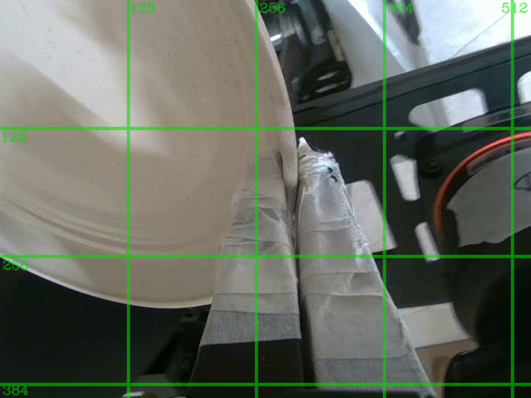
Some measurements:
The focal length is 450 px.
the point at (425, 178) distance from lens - 24.5 cm
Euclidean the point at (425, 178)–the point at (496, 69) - 6.3 cm
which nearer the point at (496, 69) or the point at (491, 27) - the point at (496, 69)
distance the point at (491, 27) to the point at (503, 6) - 4.6 cm
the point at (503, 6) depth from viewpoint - 92.9 cm
